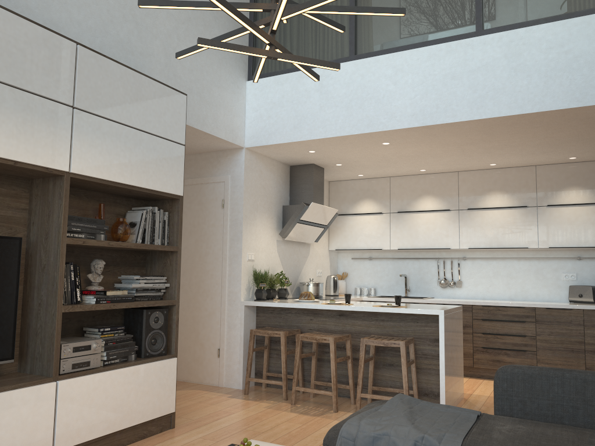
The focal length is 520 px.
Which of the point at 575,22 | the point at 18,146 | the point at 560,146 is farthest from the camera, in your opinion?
the point at 560,146

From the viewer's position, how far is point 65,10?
3415 mm

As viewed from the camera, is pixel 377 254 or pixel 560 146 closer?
pixel 560 146

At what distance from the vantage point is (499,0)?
4248 mm

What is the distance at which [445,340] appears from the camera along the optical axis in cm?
419

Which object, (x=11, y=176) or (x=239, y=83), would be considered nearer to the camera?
(x=11, y=176)

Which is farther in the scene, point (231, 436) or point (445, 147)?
point (445, 147)

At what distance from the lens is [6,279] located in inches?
112

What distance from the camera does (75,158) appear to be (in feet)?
9.96

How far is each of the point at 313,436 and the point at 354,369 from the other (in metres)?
1.21

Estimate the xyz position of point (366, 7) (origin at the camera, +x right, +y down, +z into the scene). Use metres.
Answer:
(0.28, -0.88, 2.10)

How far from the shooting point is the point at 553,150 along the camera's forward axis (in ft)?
17.0

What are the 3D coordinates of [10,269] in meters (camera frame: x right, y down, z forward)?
(-1.60, 0.26, 2.86)

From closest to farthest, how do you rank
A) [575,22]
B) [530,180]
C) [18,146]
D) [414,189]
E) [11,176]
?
[18,146]
[11,176]
[575,22]
[530,180]
[414,189]

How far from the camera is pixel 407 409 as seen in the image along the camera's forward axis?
2539mm

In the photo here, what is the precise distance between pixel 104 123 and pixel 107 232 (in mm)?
809

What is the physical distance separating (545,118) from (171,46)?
313 centimetres

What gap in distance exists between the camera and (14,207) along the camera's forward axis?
304cm

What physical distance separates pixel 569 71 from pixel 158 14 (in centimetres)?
326

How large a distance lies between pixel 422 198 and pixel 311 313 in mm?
2371

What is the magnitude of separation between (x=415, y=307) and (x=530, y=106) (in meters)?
1.88

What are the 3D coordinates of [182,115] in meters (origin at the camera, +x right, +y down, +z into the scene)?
(-0.87, -0.81, 3.90)

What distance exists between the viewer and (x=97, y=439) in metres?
3.13
